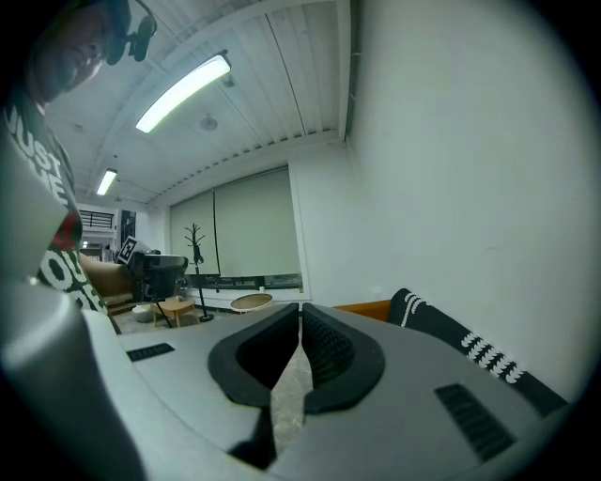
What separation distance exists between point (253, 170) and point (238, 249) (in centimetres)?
142.2

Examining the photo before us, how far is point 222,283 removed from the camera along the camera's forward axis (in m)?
2.647

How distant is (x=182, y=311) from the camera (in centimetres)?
143.7

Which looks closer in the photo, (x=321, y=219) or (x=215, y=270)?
(x=321, y=219)

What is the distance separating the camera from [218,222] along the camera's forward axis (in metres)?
2.514

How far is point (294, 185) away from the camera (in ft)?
6.878

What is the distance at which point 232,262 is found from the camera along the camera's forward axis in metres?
2.431

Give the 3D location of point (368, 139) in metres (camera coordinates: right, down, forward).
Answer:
(0.713, -1.062, 1.269)

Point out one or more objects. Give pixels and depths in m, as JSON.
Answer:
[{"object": "coat stand", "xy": [196, 252], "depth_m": 2.080}, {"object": "small table", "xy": [178, 307], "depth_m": 1.419}]

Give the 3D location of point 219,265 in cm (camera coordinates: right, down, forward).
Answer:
(-160.7, 53.3, 248.8)

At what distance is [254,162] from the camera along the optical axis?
7.112 ft

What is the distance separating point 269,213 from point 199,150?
1.606m

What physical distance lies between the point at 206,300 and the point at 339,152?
358.6cm

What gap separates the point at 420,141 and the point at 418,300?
0.962 m

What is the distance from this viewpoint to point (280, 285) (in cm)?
244.2

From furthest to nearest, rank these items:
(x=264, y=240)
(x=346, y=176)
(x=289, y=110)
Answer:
(x=264, y=240) → (x=346, y=176) → (x=289, y=110)

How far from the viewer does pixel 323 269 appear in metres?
1.986
